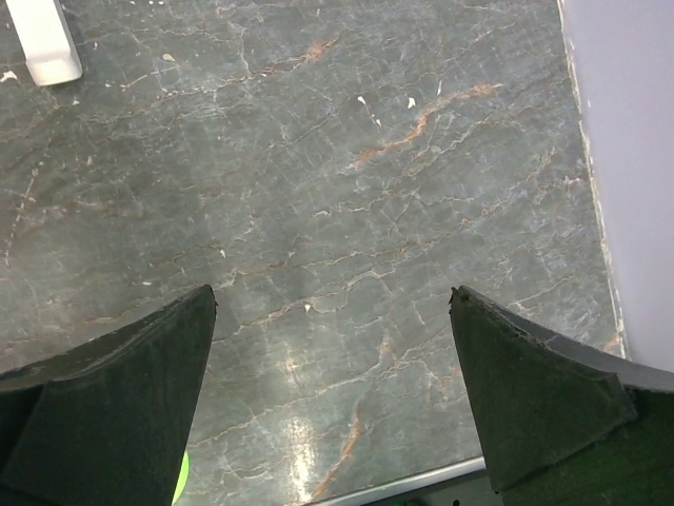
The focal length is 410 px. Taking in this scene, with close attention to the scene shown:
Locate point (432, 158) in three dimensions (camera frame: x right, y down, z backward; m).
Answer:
(0.086, -0.086, -0.371)

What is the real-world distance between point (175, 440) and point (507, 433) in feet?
0.29

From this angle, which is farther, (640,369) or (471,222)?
(471,222)

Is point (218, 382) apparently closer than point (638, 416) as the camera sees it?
No

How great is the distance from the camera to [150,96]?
1.042ft

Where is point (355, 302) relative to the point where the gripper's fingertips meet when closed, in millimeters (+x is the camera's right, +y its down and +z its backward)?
(17, 23, -193)

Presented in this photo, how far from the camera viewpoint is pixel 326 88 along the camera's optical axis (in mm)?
353

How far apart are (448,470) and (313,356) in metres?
0.15

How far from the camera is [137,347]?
93 millimetres

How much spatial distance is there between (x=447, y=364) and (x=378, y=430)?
0.267ft

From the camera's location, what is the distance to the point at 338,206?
1.136 feet

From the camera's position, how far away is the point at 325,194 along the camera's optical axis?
1.131 ft

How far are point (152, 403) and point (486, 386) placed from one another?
89mm

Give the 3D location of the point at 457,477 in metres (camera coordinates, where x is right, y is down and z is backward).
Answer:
(0.104, 0.191, -0.350)

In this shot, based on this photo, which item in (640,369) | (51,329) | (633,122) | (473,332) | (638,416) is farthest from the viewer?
(633,122)

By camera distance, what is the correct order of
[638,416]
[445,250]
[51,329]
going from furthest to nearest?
[445,250]
[51,329]
[638,416]

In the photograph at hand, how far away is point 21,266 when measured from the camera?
28.6cm

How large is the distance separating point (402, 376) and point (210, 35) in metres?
0.32

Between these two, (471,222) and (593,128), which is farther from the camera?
(593,128)

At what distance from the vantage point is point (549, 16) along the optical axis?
419mm

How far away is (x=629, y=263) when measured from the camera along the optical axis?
43.0 centimetres

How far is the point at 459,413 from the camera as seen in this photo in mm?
356

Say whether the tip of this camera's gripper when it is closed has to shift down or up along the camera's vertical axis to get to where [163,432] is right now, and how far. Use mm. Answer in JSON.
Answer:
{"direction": "down", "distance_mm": 29}

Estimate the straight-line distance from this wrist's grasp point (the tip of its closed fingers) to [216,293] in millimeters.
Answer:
191

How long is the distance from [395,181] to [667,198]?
266 mm

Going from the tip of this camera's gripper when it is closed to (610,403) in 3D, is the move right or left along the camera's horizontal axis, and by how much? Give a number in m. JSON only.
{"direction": "right", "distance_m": 0.045}

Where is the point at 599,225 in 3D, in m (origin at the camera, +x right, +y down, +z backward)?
(0.266, -0.030, -0.412)
